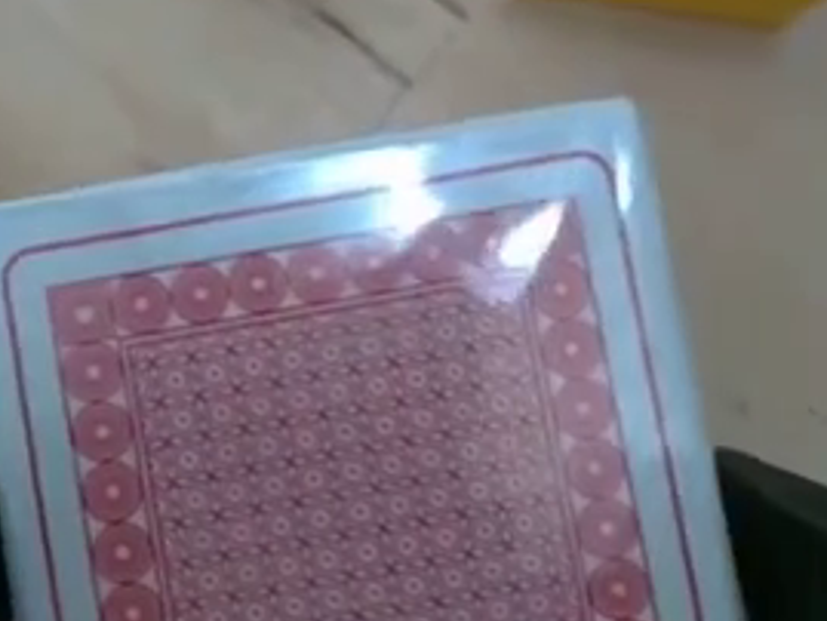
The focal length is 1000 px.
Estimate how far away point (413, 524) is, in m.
0.079
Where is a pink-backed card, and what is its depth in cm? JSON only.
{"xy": [352, 450], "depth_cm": 7.9}
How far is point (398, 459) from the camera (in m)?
0.079
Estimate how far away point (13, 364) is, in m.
0.080
